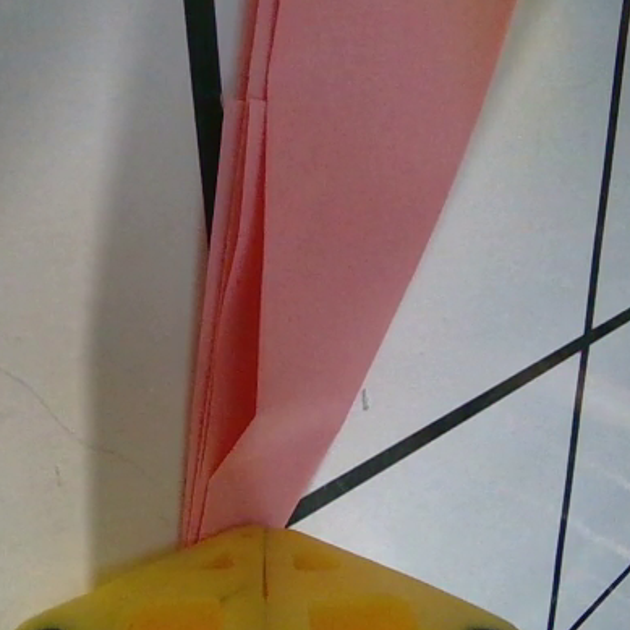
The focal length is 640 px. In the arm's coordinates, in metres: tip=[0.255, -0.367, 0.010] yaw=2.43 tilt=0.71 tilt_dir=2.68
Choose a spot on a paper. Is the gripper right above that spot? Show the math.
Paper: at (376, 36)
Going straight down, the gripper lands at: (248, 555)
Offset right in the image ≈ 0.020 m
Offset up in the image ≈ 0.072 m
Image right, in the arm's axes = (cos(yaw), sin(yaw)) = (cos(2.43), sin(2.43)) = (-0.757, 0.653)
Image up, in the arm's axes = (-sin(yaw), cos(yaw)) = (-0.653, -0.757)
Move = offset right · image right + offset up · image up = 0.020 · (-0.757, 0.653) + 0.072 · (-0.653, -0.757) = (-0.062, -0.041) m
New position = tip + move = (0.255, -0.367) + (-0.062, -0.041) = (0.193, -0.408) m
Distance to move = √((-0.062)² + (-0.041)²) = 0.074 m
Lined up (within 0.02 m)? 0.074 ≥ 0.02, so no
